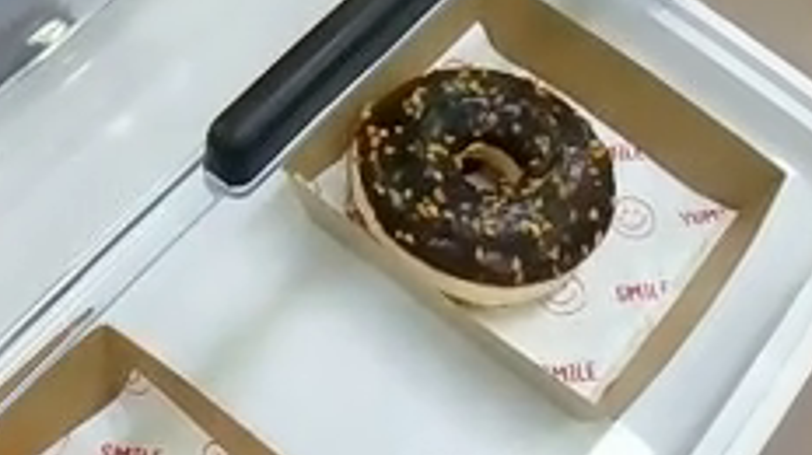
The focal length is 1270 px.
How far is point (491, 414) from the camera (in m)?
0.429
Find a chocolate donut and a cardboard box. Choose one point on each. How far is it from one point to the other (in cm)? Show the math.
Chocolate donut: at (477, 169), depth: about 44.9 cm
Cardboard box: at (565, 54), depth: about 48.0 cm
Gap in the image plane: about 6.3 cm
Depth gap = 48.0 - 44.9 = 3.1 cm
Total distance = sqrt(gap in the image plane^2 + depth gap^2) = sqrt(6.3^2 + 3.1^2) = 7.0 cm
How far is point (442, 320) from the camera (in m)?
0.426
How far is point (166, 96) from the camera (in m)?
0.258
